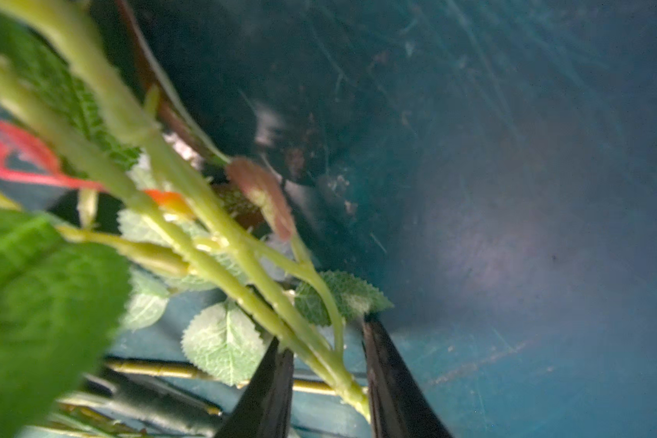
gap fingertips the large leaf at (222,345) ... 36 mm
